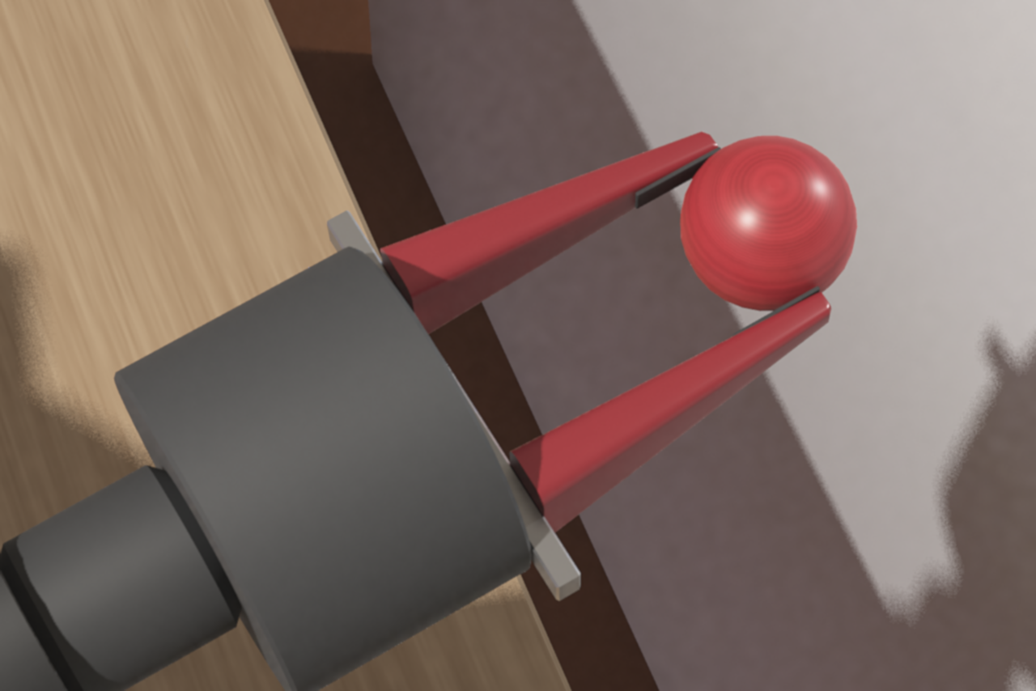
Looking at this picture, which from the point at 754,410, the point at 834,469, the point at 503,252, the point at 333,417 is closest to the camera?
the point at 333,417

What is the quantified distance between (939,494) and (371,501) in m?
0.604

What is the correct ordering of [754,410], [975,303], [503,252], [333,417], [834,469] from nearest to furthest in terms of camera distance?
[333,417], [503,252], [975,303], [834,469], [754,410]

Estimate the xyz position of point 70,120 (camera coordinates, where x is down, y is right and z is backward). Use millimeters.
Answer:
(-83, -166, -965)

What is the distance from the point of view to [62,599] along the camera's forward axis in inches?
21.14

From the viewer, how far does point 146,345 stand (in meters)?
0.916

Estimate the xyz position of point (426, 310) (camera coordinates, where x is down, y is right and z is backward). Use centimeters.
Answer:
(-0.8, -2.0, -58.0)

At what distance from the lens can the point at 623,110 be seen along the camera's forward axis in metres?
1.375

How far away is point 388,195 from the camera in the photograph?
1967 mm

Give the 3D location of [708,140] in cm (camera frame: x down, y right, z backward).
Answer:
(-4.7, 4.3, -59.3)

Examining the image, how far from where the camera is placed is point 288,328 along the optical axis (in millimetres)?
541

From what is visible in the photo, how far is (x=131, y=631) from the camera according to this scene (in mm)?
541

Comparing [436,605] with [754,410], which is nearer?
[436,605]

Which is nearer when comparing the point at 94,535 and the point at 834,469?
the point at 94,535

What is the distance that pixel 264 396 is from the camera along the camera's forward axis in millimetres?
531

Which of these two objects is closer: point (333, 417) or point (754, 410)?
point (333, 417)

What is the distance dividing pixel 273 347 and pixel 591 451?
0.235 feet

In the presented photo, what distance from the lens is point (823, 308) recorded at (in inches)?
22.69

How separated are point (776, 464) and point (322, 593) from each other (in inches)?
31.60

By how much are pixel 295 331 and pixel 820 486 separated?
744 millimetres

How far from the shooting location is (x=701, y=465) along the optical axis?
1.460 meters

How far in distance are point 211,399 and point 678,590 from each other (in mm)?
1101

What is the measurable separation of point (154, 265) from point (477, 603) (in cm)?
17.7
